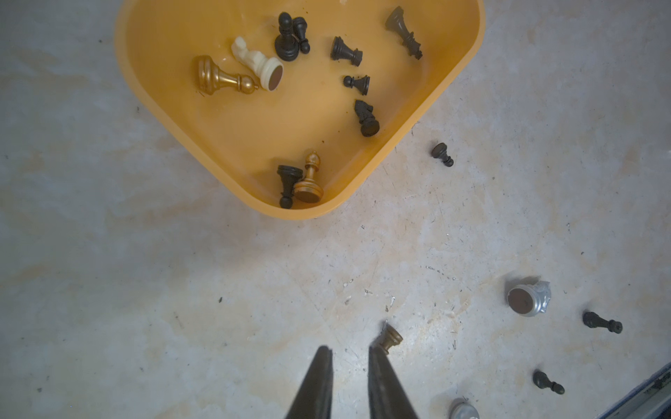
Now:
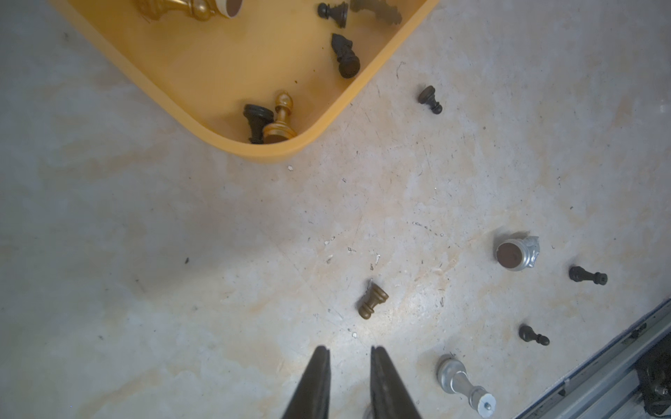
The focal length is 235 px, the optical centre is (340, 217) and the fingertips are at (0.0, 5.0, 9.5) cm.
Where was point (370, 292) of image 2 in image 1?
[385, 333]
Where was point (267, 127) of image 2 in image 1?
[297, 184]
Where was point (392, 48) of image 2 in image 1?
[416, 117]
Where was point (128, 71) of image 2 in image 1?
[183, 140]
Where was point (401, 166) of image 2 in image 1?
[415, 214]
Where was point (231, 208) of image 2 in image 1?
[262, 252]
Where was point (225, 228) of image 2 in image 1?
[255, 271]
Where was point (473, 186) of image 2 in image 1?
[484, 232]
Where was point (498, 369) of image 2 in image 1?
[512, 416]
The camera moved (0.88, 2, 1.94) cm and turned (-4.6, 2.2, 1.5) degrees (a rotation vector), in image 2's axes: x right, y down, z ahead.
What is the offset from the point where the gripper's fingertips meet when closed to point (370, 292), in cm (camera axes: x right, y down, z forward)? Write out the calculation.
In image 1: (385, 333)
Lens distortion: small, but non-square pixels can throw off triangulation
Depth: about 20.0 cm
Right of the camera: about 2.5 cm
Down from the camera: about 5.9 cm
From the fingertips = (right, down, depth) - fingertips = (2.5, 5.9, 20.0) - (0.0, 5.0, 9.5) = (2.5, 0.9, 10.5) cm
Between the fingers? no
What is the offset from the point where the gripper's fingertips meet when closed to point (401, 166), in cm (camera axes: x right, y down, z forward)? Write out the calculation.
In image 1: (415, 214)
Lens distortion: small, but non-square pixels can throw off triangulation
Depth: about 21.5 cm
Right of the camera: about 5.5 cm
Down from the camera: about -4.4 cm
From the fingertips = (right, down, depth) - fingertips = (5.5, -4.4, 21.5) - (0.0, 5.0, 9.5) = (5.5, -9.4, 12.0) cm
Between the fingers? no
